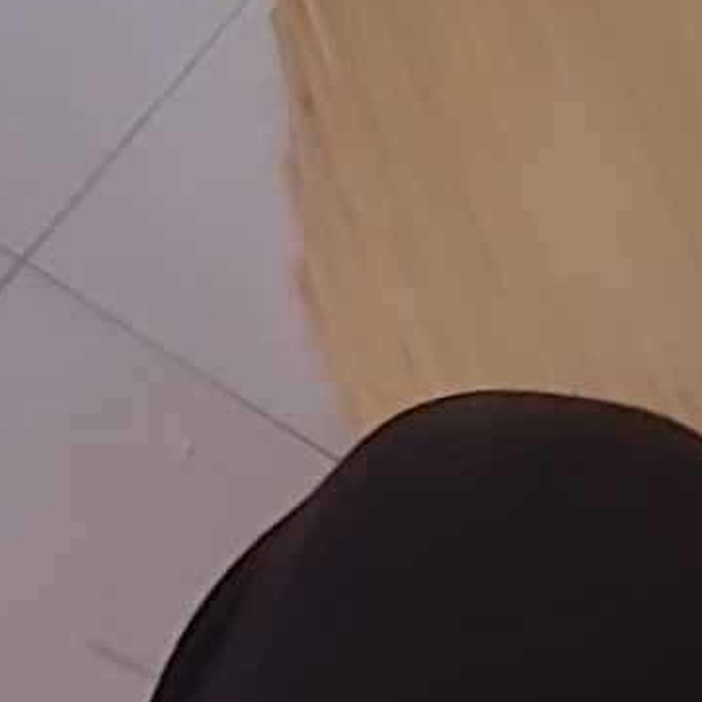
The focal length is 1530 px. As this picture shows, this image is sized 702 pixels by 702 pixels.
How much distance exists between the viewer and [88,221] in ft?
2.520

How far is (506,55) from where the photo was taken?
414 millimetres

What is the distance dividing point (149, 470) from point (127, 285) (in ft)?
0.304

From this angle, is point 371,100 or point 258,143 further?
point 258,143

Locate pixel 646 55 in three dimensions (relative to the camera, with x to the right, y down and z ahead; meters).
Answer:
(0.063, -0.063, 0.330)

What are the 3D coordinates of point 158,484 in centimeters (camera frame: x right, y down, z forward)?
(-8.9, 6.2, 71.4)

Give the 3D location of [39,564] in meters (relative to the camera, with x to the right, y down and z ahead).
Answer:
(-0.143, 0.099, 0.713)

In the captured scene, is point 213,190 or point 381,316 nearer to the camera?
point 381,316

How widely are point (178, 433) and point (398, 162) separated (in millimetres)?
227

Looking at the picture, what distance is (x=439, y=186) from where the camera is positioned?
19.70 inches

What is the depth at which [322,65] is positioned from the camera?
1.961ft

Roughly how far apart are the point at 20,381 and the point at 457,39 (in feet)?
1.182

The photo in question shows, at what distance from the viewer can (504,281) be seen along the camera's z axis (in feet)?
1.489

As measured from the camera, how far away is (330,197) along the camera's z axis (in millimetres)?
633

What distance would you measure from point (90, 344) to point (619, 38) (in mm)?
443

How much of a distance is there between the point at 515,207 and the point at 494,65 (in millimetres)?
39

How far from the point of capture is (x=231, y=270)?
2.428 ft

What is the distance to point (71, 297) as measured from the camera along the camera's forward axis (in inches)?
29.58

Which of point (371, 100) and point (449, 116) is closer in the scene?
point (449, 116)

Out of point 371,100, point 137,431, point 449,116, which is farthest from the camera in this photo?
point 137,431

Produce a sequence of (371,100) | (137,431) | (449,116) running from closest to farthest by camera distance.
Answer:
(449,116) → (371,100) → (137,431)

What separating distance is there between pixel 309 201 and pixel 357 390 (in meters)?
0.084

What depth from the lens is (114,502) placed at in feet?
2.353
